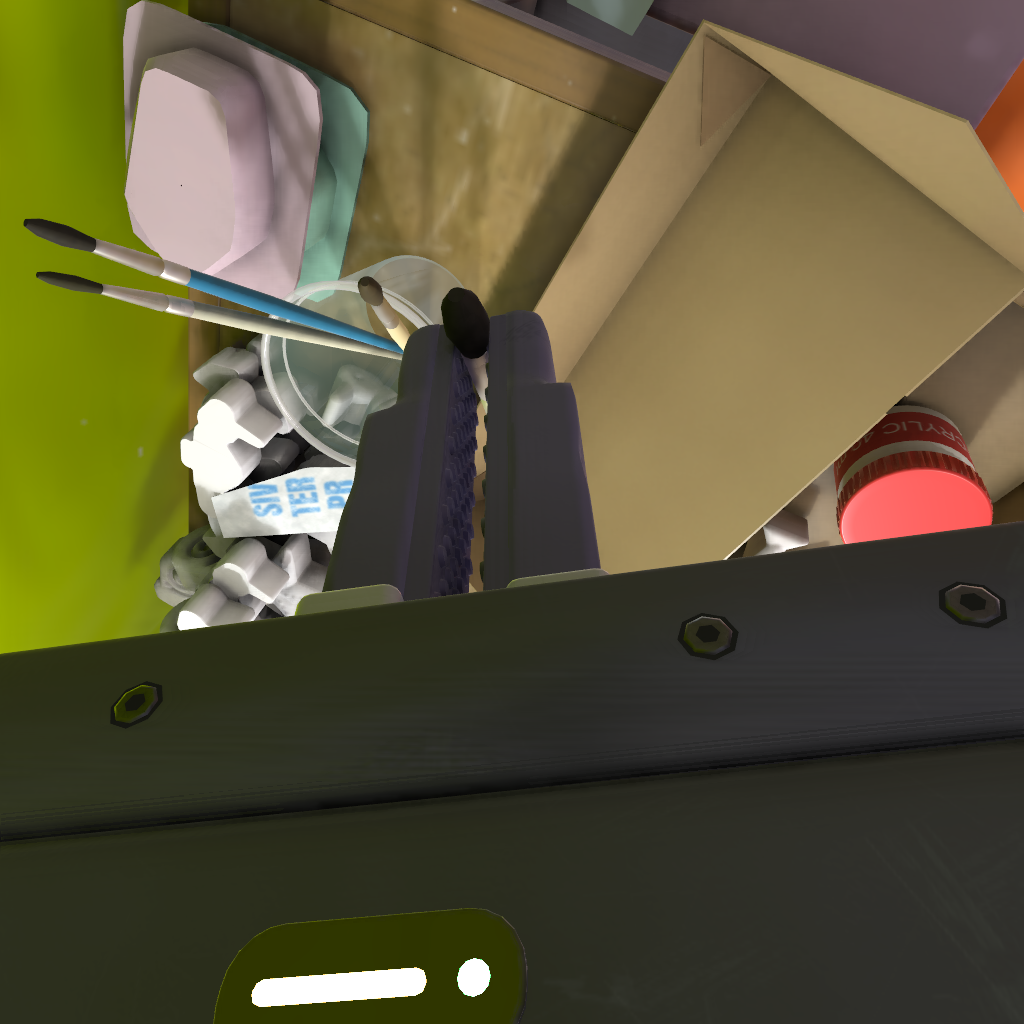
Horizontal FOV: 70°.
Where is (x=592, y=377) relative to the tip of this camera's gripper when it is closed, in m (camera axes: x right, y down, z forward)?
(0.039, -0.025, 0.151)

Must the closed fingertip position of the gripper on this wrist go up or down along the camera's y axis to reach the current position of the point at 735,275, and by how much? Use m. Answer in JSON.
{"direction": "up", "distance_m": 0.051}

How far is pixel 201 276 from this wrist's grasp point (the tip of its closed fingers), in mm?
113

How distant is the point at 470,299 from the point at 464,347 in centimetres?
1.0

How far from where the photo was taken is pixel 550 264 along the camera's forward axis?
0.283m

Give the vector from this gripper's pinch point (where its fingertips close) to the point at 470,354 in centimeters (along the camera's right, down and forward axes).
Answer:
(-0.2, 0.1, -1.4)

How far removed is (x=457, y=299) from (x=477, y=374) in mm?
22

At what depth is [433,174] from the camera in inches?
10.77

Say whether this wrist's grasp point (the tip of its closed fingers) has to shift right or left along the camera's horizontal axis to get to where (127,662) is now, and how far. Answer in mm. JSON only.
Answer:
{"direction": "left", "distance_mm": 31}

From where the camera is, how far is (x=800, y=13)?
0.800ft

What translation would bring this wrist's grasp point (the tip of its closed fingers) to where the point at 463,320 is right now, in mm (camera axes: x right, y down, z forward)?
(-2, -2, -24)

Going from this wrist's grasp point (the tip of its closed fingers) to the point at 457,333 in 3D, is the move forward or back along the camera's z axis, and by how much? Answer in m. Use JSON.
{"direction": "back", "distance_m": 0.021}

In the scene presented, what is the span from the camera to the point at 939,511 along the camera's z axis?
251mm

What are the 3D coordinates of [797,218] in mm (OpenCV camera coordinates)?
(91, -94, 234)

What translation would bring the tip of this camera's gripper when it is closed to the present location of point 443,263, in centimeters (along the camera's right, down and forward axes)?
(-2.2, -6.9, 14.5)

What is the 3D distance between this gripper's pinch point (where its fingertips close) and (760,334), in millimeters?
142

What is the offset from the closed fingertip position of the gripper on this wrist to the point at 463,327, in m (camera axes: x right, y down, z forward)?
(-0.002, -0.001, -0.022)

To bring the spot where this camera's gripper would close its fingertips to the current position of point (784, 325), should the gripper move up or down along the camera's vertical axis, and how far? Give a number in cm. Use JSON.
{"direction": "up", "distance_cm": 3.2}

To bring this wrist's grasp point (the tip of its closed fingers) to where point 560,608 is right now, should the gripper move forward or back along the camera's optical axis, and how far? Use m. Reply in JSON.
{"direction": "back", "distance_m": 0.084}
